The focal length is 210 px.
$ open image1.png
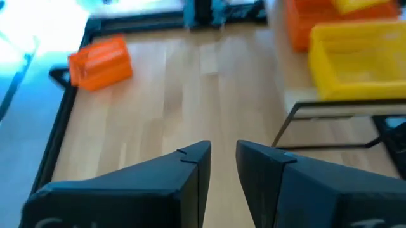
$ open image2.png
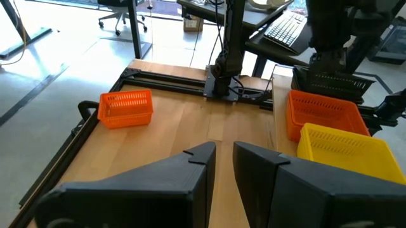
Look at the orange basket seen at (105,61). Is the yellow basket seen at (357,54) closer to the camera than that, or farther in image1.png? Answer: Closer.
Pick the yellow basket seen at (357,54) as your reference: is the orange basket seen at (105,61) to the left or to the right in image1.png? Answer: Left.
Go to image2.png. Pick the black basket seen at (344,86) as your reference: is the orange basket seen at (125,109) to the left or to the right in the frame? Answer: Left.
